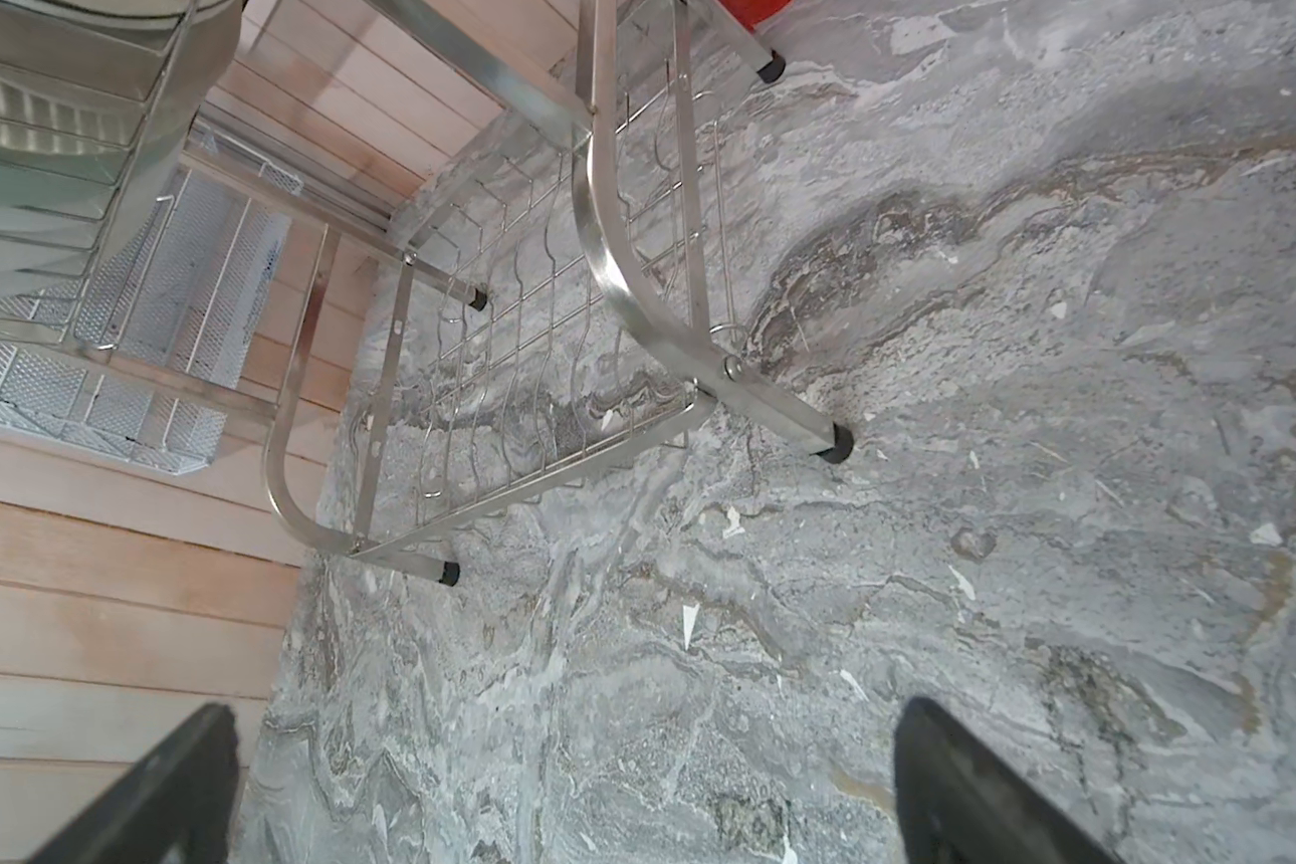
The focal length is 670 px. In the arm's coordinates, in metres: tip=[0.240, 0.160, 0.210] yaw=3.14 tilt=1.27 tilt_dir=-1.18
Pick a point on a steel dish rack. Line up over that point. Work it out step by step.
Steel dish rack: at (559, 355)
Where the gripper would land: (1071, 796)
Offset right in the image: about -0.225 m
Offset up in the image: about 0.268 m
Image right, in the arm's axes = (cos(yaw), sin(yaw)) = (cos(3.14), sin(3.14)) = (-1.000, 0.002)
Image up, in the arm's axes = (-sin(yaw), cos(yaw)) = (-0.002, -1.000)
Move = offset right * image right + offset up * image up = -0.225 * (-1.000, 0.002) + 0.268 * (-0.002, -1.000) = (0.224, -0.268) m
New position = tip + move = (0.240, 0.160) + (0.224, -0.268) = (0.464, -0.108) m
Length of the move = sqrt(0.224^2 + (-0.268)^2) = 0.349 m
Lined up to begin with (within 0.02 m)? 0.349 >= 0.02, so no
